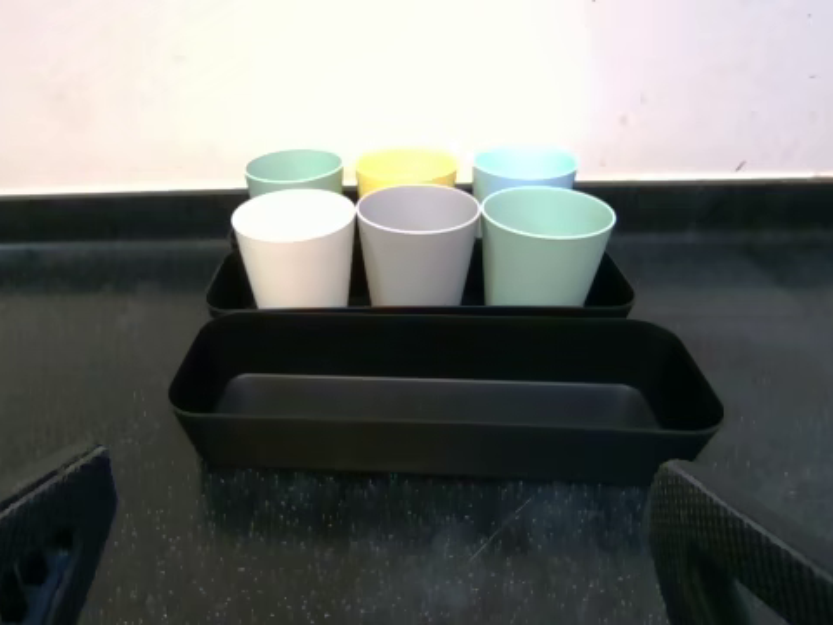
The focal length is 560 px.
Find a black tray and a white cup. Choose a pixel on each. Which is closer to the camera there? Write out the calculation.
Black tray: pixel (545, 398), depth ≈ 32.0 cm
White cup: pixel (295, 223), depth ≈ 36.3 cm
Comparison: 32.0 < 36.3
Answer: black tray
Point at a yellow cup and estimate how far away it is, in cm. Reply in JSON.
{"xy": [394, 167], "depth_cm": 42.0}
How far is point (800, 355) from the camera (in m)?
0.34
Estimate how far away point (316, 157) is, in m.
0.44
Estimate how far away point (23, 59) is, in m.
0.44
